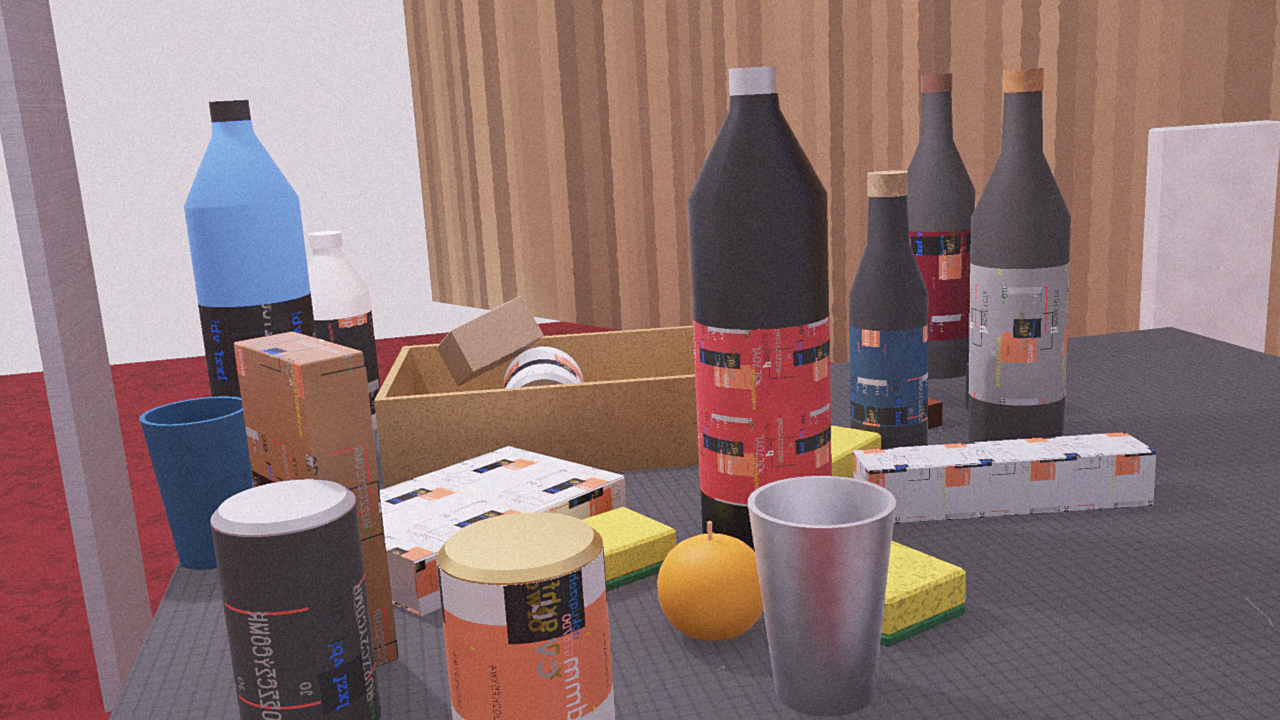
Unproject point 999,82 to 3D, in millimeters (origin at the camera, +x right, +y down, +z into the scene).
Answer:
(1194, -922, 3769)

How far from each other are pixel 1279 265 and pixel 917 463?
3.020 m

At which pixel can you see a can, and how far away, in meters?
(296, 603), 0.515 meters

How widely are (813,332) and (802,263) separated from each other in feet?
0.148

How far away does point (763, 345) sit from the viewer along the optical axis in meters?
0.696

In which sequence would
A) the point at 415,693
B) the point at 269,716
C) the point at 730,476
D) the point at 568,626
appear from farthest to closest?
1. the point at 730,476
2. the point at 415,693
3. the point at 269,716
4. the point at 568,626

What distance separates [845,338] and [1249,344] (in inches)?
86.81

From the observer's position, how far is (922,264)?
3.711 feet

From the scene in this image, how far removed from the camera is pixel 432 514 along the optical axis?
75.1cm

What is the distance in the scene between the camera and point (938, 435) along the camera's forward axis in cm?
97.2

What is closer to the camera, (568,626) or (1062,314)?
(568,626)

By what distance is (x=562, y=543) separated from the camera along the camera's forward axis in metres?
0.497

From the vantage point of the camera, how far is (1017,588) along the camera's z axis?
677 millimetres

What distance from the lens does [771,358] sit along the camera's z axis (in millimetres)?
698

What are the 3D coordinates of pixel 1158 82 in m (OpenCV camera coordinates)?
(1.561, -0.836, 3.416)

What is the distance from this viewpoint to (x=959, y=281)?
1132mm

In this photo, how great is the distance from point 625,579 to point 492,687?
0.767 ft

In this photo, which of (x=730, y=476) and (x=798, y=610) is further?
(x=730, y=476)
